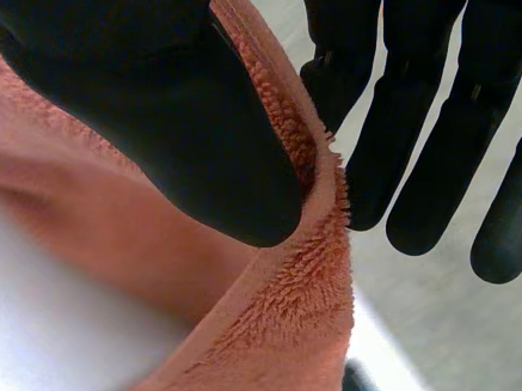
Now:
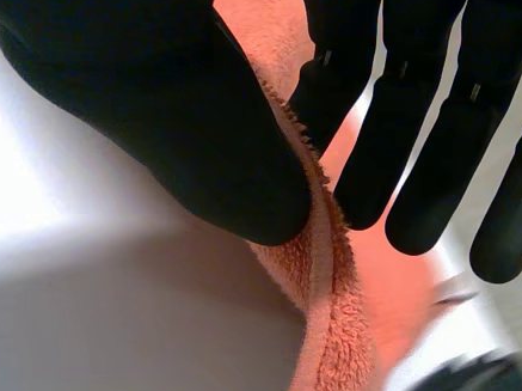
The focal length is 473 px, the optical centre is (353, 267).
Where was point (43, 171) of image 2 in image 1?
[17, 327]
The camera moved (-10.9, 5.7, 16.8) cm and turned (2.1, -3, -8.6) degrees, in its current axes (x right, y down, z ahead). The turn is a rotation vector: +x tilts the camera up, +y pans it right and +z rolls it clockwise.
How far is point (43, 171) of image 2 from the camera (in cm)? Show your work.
In image 1: (17, 327)
Lens distortion: small
Without the rotation = (17, 327) rotated by (-2.1, 3, 8.6) degrees = (46, 295)
Disparity in y = 295 - 171 = 124 px
Pixels from centre = 295 - 267 = 28 px
Depth = (focal length * move down - pixels from centre * move ahead) / disparity = (473 * 5.7 - 28 * 16.8) / 124 = (2696.1 - 470.4) / 124 = 2225.7 / 124 = 17.9 cm
